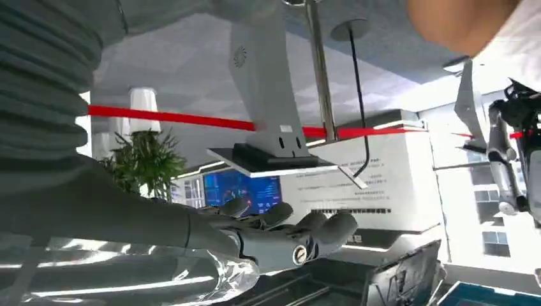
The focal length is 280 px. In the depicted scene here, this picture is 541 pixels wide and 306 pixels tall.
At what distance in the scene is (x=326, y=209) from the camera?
701.4 cm

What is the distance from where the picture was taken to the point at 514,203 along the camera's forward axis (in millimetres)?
1541

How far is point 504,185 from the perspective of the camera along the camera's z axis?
62.05 inches

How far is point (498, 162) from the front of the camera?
5.214ft

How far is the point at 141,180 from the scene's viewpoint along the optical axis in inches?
108.38

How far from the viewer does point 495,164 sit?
160.3 cm
